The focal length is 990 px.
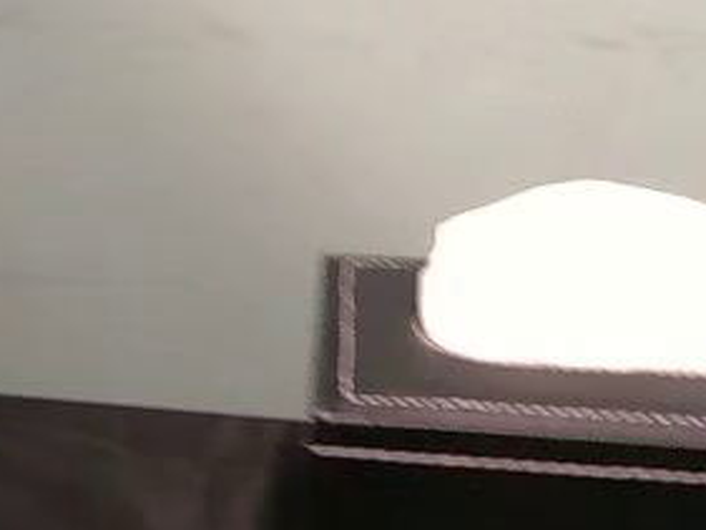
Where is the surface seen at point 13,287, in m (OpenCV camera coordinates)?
(-0.251, 0.016, 0.710)

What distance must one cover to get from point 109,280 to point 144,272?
0.090 ft

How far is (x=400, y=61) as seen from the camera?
64.4 centimetres

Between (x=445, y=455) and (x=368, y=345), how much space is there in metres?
0.05

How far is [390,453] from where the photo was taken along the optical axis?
0.26 m

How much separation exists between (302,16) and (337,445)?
1.409 feet

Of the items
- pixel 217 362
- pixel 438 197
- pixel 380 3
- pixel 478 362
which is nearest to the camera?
pixel 478 362

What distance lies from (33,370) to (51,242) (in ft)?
0.35

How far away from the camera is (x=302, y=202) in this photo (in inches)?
26.73

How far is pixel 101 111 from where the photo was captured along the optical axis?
26.07 inches

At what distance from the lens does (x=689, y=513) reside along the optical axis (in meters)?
0.27

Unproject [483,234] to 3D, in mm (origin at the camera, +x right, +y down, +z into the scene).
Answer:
(40, -9, 323)

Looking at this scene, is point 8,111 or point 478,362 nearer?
point 478,362

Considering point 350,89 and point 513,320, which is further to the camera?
point 350,89

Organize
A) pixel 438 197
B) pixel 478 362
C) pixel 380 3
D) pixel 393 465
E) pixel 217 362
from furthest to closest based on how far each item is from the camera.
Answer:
pixel 217 362 > pixel 438 197 > pixel 380 3 > pixel 478 362 > pixel 393 465

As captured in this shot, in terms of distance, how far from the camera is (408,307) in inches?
13.09

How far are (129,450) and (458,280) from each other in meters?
0.17

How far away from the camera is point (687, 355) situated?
0.31 m

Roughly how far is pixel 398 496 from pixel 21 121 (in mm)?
494

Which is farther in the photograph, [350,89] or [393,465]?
[350,89]

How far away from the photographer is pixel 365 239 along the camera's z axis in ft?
2.25

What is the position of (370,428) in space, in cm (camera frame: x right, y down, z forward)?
(0.4, 4.2, 25.8)

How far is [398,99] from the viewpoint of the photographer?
25.69 inches
